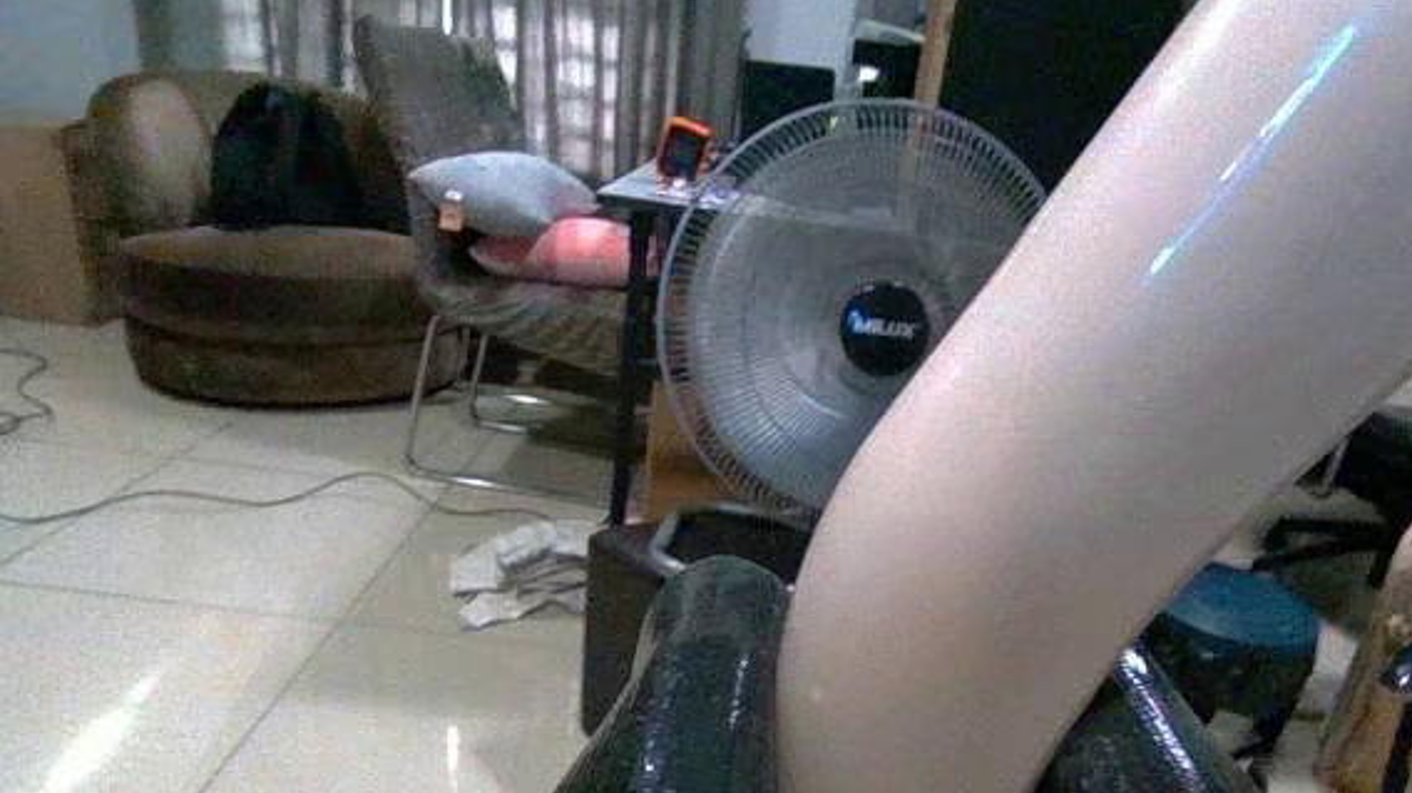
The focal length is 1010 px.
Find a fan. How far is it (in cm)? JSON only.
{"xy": [831, 249], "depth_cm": 98.7}
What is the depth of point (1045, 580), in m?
0.06
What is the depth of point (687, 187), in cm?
125.7
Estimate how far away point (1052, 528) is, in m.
0.06
